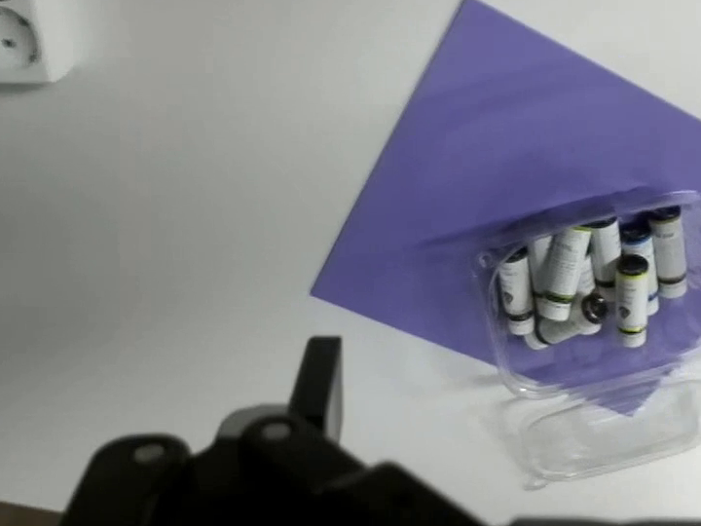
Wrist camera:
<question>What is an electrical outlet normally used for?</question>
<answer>It is used to plug in electrical devices so they get power.</answer>
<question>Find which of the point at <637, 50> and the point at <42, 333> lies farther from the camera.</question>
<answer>The point at <42, 333></answer>
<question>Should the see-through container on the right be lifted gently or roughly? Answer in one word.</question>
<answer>Gently</answer>
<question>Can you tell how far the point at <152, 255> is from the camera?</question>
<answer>57.1 cm</answer>
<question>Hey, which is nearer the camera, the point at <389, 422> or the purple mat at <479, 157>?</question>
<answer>The purple mat at <479, 157></answer>
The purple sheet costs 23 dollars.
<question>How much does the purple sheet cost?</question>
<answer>The purple sheet costs 23 dollars.</answer>
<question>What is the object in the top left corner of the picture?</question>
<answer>A white power socket.</answer>
